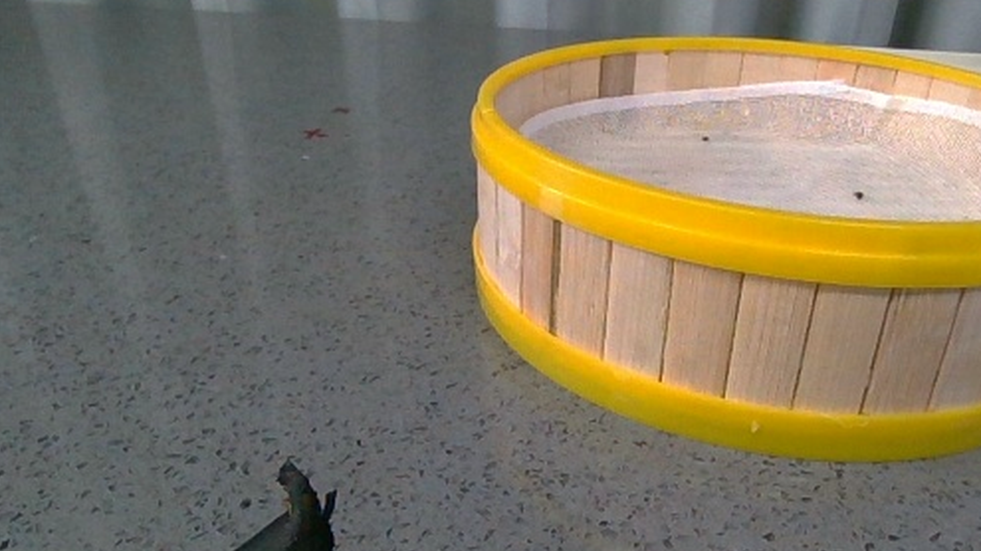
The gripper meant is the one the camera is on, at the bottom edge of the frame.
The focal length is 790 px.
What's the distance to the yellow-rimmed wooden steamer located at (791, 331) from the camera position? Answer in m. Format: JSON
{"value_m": 0.194}
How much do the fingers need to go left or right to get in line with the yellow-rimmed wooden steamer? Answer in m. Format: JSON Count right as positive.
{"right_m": 0.043}
